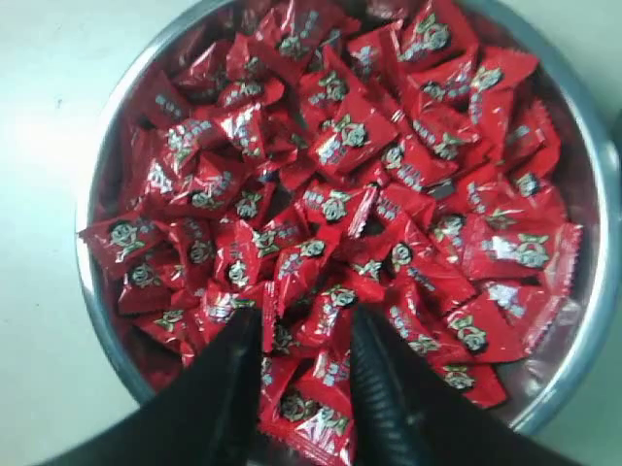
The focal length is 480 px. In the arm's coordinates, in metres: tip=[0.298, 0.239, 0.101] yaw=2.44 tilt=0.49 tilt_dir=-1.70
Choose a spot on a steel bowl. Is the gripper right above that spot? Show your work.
Steel bowl: at (542, 381)
Where the gripper would land: (361, 296)
Gap right in the image ≈ 0.070 m
Gap up in the image ≈ -0.027 m
Image right, in the arm's axes = (cos(yaw), sin(yaw)) = (cos(2.44), sin(2.44)) = (-0.764, 0.645)
Image up, in the arm's axes = (-sin(yaw), cos(yaw)) = (-0.645, -0.764)
Move = gap right × image right + gap up × image up = 0.070 × (-0.764, 0.645) + (-0.027) × (-0.645, -0.764) = (-0.036, 0.066) m
Target = tip + move = (0.298, 0.239) + (-0.036, 0.066) = (0.262, 0.305) m
Length of the move = √((-0.036)² + 0.066²) = 0.075 m
Lined up (within 0.02 m)? 0.075 ≥ 0.02, so no
